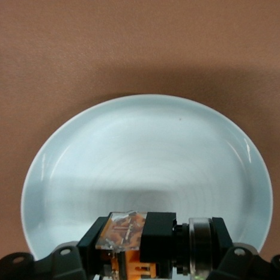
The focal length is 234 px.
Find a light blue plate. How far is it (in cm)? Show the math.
Pixel: (149, 156)
Edge pixels: (26, 179), (267, 170)
Span in the image = √((267 − 26)² + (179 − 170)²) = 241 px
Real span ≈ 16.8 cm
Distance = focal length × real span / span in the image = 234 × 16.8 / 241 = 16.3 cm
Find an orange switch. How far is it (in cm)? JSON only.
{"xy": [127, 233], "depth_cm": 13.1}
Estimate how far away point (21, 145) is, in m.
0.170
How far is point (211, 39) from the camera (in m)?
0.162
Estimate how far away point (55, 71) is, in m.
0.158
